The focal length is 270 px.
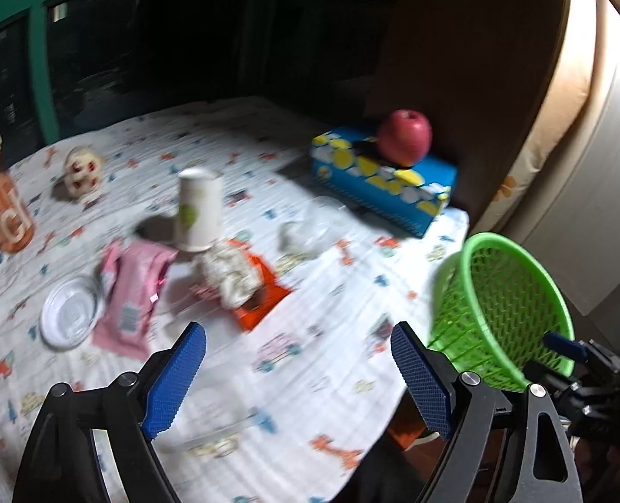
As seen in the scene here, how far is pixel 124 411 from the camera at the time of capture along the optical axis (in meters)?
0.05

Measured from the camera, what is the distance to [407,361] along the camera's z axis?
0.315 feet

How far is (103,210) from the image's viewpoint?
1.089 feet

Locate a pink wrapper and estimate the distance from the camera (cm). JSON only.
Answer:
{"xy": [131, 292], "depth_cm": 22.3}

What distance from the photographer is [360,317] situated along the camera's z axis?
29.1 cm

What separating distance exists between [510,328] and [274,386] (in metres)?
0.46

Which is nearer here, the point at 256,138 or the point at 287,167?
the point at 287,167

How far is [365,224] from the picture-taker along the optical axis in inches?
15.90

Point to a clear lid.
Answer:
(68, 314)

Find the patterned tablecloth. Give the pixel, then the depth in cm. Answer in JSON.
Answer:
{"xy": [318, 375], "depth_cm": 23.8}

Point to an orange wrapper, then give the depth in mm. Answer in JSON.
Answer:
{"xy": [262, 306], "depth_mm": 259}

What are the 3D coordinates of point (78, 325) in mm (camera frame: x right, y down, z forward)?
(-257, 84, 208)

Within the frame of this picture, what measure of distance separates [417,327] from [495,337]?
0.31 m

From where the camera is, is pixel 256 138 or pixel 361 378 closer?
pixel 361 378

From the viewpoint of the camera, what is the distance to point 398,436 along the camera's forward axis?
43.0 centimetres

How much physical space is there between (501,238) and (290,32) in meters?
0.77

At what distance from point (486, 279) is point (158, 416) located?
1.692ft

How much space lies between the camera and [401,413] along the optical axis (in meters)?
0.46

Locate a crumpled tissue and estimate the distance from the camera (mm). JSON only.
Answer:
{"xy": [231, 276], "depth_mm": 236}

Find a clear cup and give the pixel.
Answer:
(310, 228)

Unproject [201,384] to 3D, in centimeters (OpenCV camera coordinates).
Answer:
(-10.0, 12.5, 21.4)

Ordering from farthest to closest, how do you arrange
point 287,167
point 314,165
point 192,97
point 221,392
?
point 192,97 > point 287,167 > point 314,165 > point 221,392

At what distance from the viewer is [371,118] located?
49.4 cm
